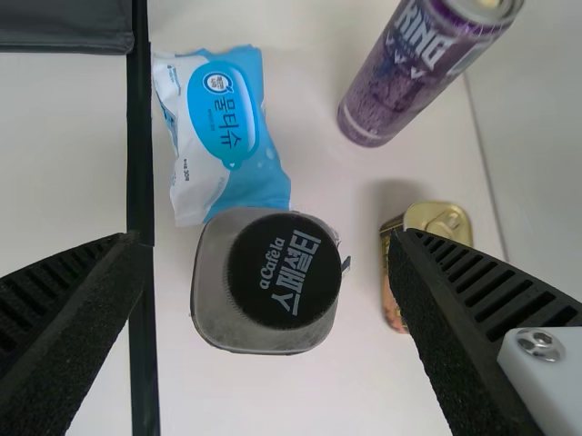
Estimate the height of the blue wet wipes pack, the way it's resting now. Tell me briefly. It stands 5.8 centimeters high.
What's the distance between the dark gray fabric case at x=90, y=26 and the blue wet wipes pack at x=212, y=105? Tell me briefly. Looks like 13.2 centimeters.
